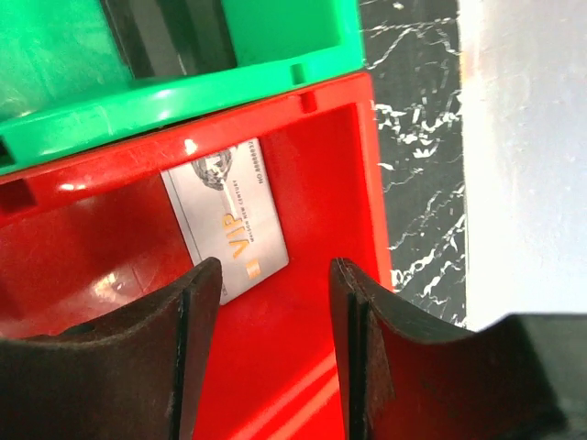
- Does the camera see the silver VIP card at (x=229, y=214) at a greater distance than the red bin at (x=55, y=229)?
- yes
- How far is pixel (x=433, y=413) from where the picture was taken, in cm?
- Somewhere near 5.6cm.
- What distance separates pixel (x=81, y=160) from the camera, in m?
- 0.085m from the camera.
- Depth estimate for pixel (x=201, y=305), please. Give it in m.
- The depth is 0.113m.
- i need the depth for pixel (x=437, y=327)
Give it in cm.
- Its depth is about 7.4cm.
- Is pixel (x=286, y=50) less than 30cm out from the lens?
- yes
